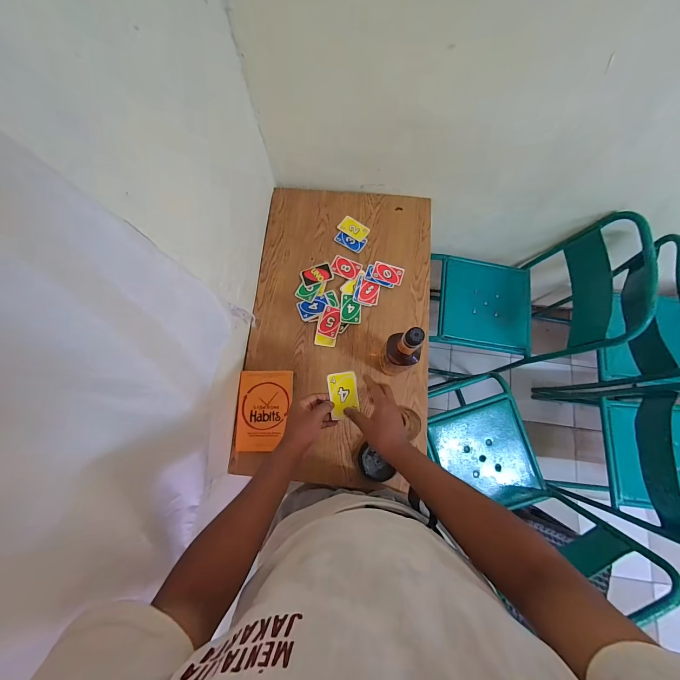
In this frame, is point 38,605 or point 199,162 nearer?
point 38,605

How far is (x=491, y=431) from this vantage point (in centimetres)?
98.3

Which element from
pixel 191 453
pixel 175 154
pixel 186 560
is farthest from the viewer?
pixel 191 453

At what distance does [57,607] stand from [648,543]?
194.9 cm

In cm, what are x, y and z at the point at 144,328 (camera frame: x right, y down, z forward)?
(-21.7, -1.3, 33.6)

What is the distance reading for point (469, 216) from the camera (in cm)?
86.5

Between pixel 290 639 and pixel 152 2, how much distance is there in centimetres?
63.9

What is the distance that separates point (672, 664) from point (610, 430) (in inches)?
41.04

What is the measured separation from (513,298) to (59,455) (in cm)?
120.4

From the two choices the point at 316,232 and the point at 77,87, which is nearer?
the point at 77,87

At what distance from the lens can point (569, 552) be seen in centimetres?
82.7

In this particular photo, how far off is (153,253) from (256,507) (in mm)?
360

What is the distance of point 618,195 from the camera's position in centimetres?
82.0

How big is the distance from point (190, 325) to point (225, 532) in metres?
0.280

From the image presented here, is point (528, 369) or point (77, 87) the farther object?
point (528, 369)

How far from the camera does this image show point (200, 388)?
18.92 inches

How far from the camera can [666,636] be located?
1289 millimetres

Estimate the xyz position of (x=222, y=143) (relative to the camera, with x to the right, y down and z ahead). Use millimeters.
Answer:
(-216, -361, 560)

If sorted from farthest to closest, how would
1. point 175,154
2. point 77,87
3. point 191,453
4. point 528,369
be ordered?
1. point 528,369
2. point 191,453
3. point 175,154
4. point 77,87

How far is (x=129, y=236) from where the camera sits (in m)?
0.319

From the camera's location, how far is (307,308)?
2.703 feet

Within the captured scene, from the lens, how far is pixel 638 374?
2.948ft

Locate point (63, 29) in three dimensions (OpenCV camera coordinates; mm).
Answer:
(-231, -259, 255)
